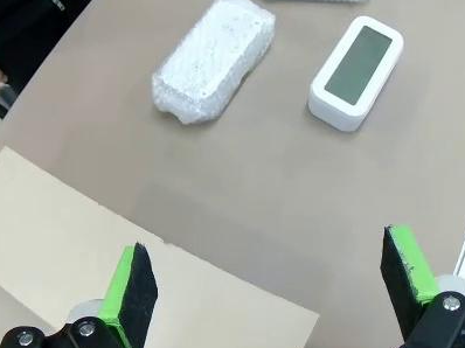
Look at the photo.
### closest to cam between the whitish bubble-wrapped block located at <194, 85> and the cardboard box located at <35, 250>?
the cardboard box

### What's the actual width across the whitish bubble-wrapped block located at <194, 85>?
9 centimeters

### How far is the cardboard box located at <35, 250> away from the whitish bubble-wrapped block located at <194, 85>?
24 centimeters

